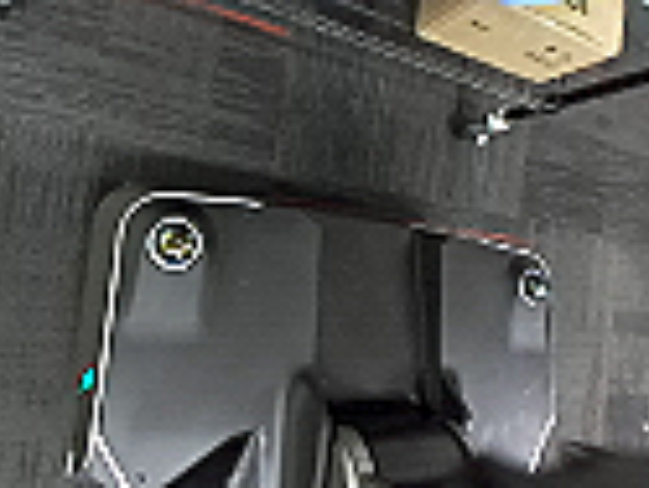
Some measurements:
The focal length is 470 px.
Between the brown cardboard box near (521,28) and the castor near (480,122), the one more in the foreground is the brown cardboard box.
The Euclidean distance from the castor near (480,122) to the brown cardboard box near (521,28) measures 0.31 metres.
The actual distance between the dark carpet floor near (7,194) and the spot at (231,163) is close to 0.32 metres.
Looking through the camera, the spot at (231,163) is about 0.79 metres away.
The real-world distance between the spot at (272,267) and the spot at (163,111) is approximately 0.37 metres.
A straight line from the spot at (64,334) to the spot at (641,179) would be 1.49 metres long.
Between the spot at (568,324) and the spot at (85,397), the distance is 1.15 metres.
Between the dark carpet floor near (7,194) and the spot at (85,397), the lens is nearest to the spot at (85,397).
